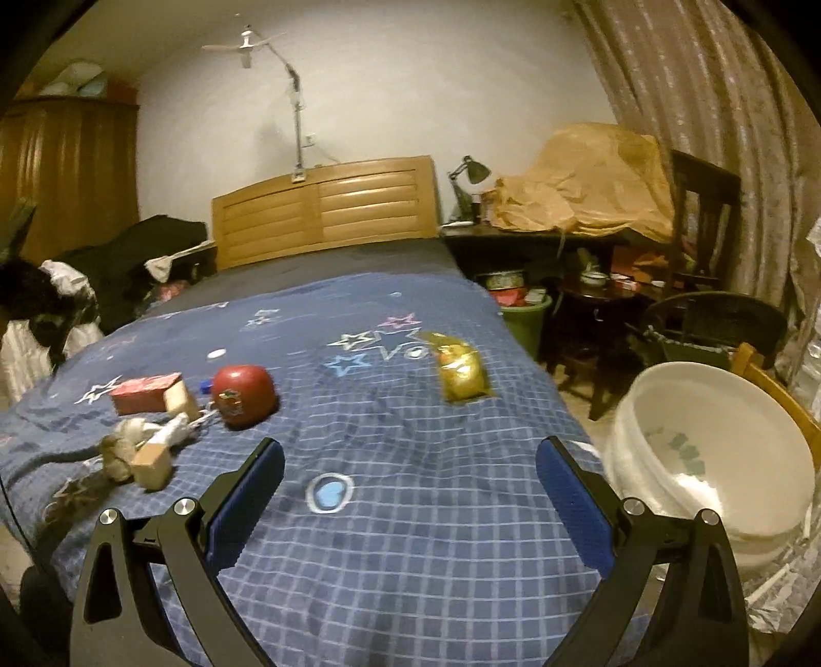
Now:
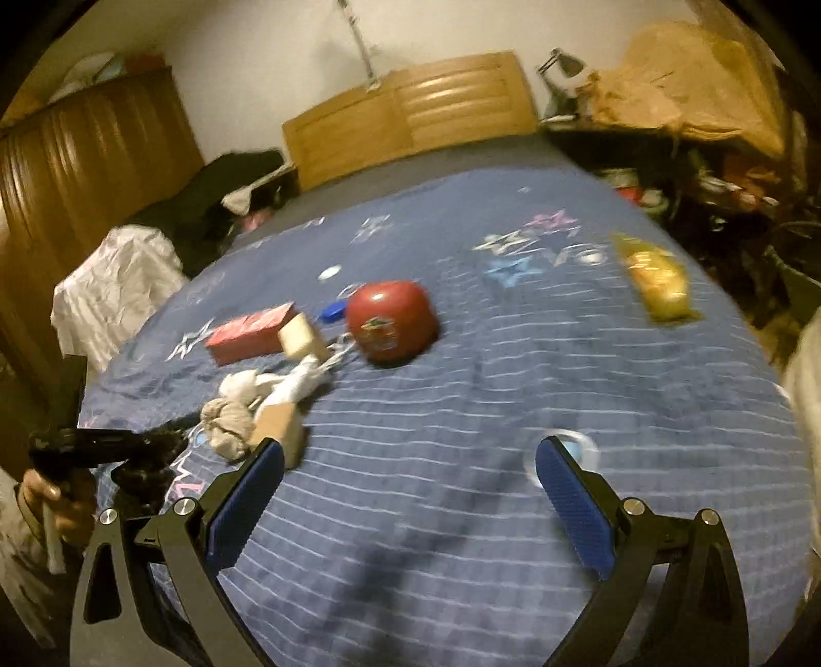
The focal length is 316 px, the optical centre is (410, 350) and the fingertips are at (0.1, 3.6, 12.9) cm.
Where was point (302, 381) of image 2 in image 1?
[174, 431]
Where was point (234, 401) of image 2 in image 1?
[126, 438]
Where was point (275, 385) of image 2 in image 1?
[156, 432]
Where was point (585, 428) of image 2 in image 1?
[350, 473]
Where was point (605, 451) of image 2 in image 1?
[359, 488]
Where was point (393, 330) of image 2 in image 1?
[239, 400]
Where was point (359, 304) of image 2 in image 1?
[221, 379]
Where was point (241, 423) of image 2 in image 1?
[128, 454]
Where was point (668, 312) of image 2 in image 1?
[460, 392]
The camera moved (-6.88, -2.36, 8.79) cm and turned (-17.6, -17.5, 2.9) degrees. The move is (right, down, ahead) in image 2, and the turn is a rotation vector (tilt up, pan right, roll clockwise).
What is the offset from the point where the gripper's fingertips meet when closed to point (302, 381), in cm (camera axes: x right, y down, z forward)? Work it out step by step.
In image 1: (174, 431)
Lens distortion: too large to triangulate
Estimated depth: about 26.2 cm
Right of the camera: about -9.4 cm
Down from the camera: about 2.7 cm
Offset = (right, down, depth) - fingertips = (-9.4, 2.7, 26.2) - (0.1, 3.6, 12.9) = (-9.5, -0.9, 13.3) cm
Would closing now pinch that exact spot? no
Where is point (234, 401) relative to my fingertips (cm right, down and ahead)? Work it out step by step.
In image 1: (126, 438)
Lens distortion: too large to triangulate
Estimated depth: about 25.9 cm
Right of the camera: about -16.4 cm
Down from the camera: about 4.8 cm
Offset = (right, down, depth) - fingertips = (-16.4, 4.8, 25.9) - (0.1, 3.6, 12.9) = (-16.5, 1.2, 13.0) cm
Would closing now pinch that exact spot? no
